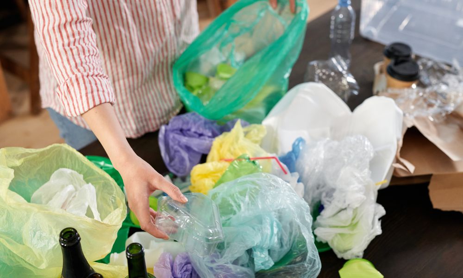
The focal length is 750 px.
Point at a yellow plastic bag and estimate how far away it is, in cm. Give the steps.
Position in the image: (228, 153)
Opposite edges: (190, 187), (264, 127)
Size in the image = √((264 - 190)² + (187 - 127)²) = 95 px
Real size ≈ 22.3 cm
Depth = focal length · real size / size in the image = 750 · 22.3 / 95 = 176.1 cm
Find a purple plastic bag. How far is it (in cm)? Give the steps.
Position in the image: (188, 141)
Opposite edges: (162, 159), (236, 119)
Size in the image = √((236 - 162)² + (159 - 119)²) = 84 px
Real size ≈ 20.7 cm
Depth = focal length · real size / size in the image = 750 · 20.7 / 84 = 184.8 cm
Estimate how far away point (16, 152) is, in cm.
157.0
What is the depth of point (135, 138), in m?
1.981
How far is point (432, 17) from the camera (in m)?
2.463
